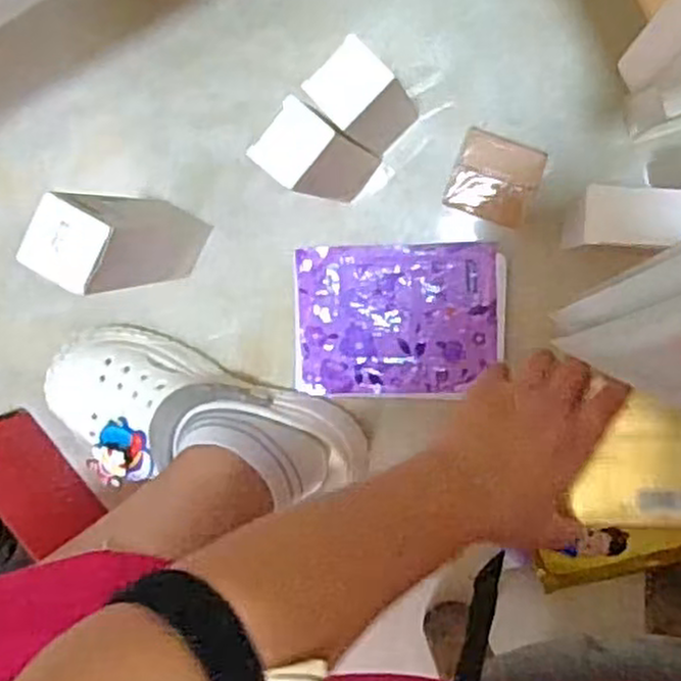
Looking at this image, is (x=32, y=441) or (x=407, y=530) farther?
(x=32, y=441)

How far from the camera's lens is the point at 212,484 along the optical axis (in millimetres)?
526

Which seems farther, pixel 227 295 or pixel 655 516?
pixel 227 295

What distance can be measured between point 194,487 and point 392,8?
391 mm

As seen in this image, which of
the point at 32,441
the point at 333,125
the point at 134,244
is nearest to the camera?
the point at 333,125

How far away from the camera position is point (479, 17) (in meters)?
0.599

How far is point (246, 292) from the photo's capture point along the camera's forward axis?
2.181ft

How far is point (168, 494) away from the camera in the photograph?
0.511 meters

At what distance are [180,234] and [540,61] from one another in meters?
0.312

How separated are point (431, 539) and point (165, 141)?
415mm

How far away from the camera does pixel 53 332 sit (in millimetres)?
659

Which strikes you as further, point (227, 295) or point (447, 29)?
point (227, 295)

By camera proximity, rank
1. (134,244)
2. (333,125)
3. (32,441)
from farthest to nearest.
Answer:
(32,441)
(134,244)
(333,125)

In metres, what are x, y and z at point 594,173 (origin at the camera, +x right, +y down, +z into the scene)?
(0.201, -0.132, 0.596)

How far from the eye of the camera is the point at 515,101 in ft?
1.988

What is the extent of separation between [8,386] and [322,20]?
411mm

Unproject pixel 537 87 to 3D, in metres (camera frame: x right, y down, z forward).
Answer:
(0.157, -0.201, 0.602)

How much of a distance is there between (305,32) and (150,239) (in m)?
0.213

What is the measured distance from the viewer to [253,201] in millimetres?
647

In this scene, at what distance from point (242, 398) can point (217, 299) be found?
4.15 inches

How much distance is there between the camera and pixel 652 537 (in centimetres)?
54.5

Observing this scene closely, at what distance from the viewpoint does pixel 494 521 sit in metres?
0.409

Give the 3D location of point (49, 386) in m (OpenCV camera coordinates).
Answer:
(-0.231, 0.036, 0.640)
